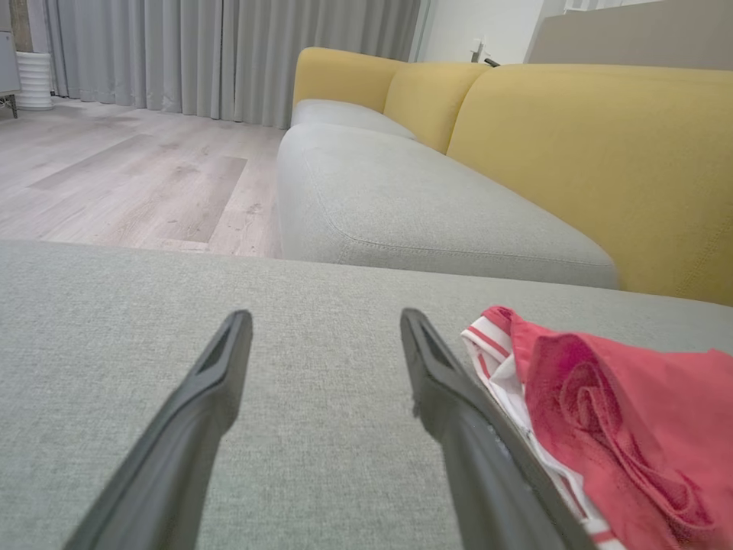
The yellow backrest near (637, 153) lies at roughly 0.8 metres from the camera.
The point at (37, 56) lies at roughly 2.2 metres from the camera.
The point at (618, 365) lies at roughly 0.2 metres from the camera.
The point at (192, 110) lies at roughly 3.2 metres from the camera.
